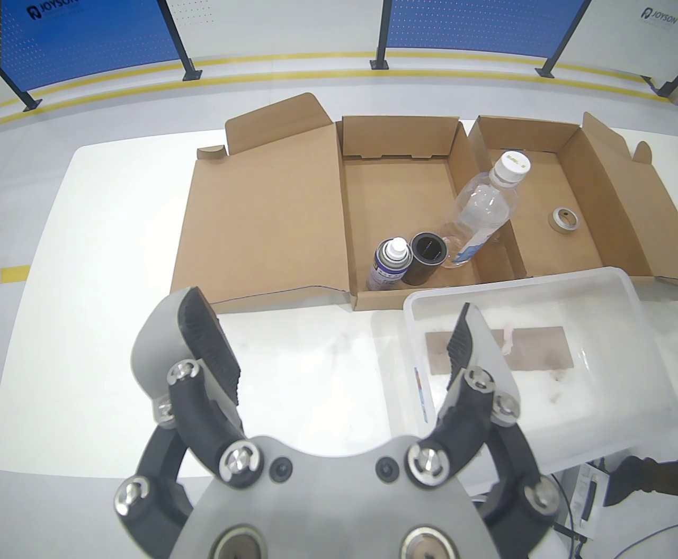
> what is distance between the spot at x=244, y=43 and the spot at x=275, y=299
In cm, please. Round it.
251 centimeters
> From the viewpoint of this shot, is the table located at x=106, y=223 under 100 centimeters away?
yes
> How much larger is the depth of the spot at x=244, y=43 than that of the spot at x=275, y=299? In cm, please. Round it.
151 centimeters
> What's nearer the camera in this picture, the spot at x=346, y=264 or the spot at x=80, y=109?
the spot at x=346, y=264
